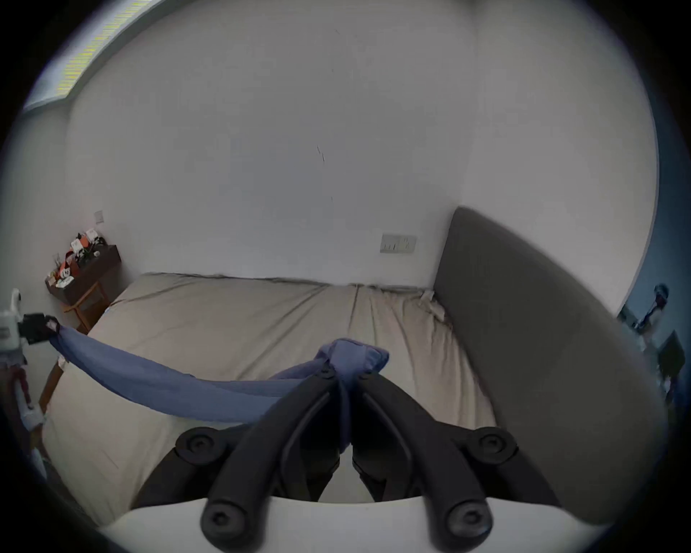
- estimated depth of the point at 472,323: 0.694 m.
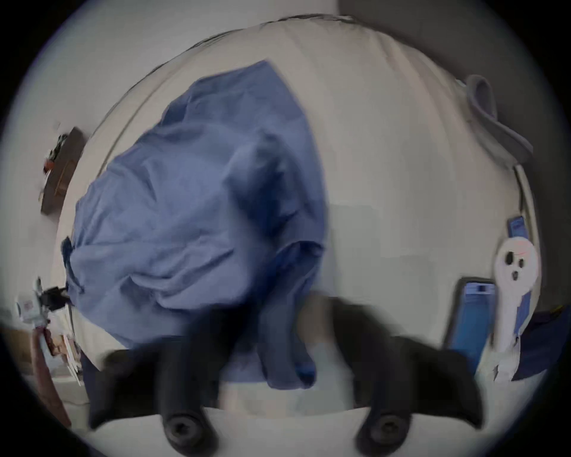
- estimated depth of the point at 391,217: 0.144 m.
